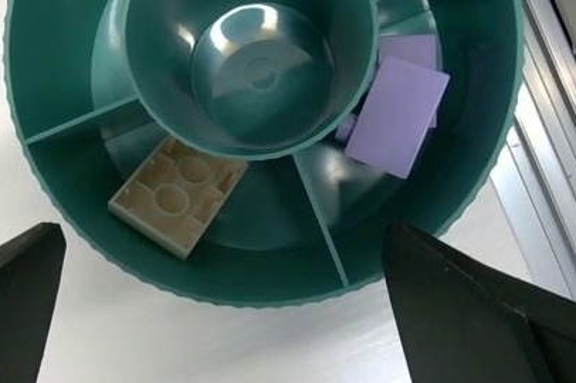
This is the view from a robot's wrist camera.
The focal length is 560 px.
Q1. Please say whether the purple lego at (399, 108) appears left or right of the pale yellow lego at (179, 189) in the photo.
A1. right

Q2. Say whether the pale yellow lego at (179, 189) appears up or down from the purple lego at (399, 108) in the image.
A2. down

